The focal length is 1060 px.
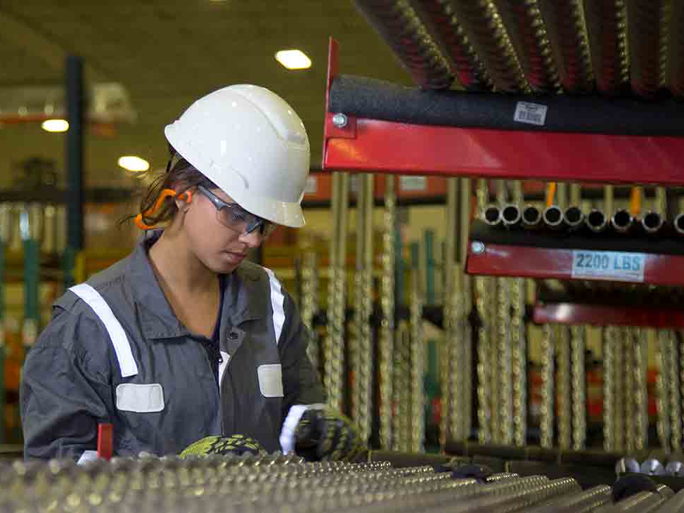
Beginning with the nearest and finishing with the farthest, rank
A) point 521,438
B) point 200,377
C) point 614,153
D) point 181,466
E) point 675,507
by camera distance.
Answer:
point 181,466, point 675,507, point 614,153, point 200,377, point 521,438

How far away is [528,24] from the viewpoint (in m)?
1.94

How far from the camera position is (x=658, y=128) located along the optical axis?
87.0 inches

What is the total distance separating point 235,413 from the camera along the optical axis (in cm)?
278

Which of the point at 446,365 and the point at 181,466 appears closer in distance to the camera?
the point at 181,466

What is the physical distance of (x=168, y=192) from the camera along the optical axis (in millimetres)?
2846

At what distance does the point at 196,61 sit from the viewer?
13949 mm

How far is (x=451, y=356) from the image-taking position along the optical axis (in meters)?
5.82

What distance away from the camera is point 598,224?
3051 millimetres

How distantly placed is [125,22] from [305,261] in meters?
6.96

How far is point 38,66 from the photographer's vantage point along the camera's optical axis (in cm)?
1440

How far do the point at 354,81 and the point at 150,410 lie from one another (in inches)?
38.5

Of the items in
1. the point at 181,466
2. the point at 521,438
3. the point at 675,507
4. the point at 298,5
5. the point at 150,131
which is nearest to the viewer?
the point at 181,466

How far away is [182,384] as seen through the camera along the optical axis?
107 inches

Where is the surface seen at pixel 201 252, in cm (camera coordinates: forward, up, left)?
(281, 1, 37)

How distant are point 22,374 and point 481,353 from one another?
3505mm

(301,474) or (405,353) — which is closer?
(301,474)

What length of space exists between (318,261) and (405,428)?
228cm

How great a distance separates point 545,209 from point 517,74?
38.5 inches

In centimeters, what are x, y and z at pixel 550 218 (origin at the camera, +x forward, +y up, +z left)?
(307, 11, -61)

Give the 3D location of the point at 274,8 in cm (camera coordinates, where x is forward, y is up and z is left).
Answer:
(1185, 278, 76)

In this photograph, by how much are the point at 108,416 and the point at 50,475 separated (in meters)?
1.42

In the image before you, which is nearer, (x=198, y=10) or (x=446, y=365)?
(x=446, y=365)
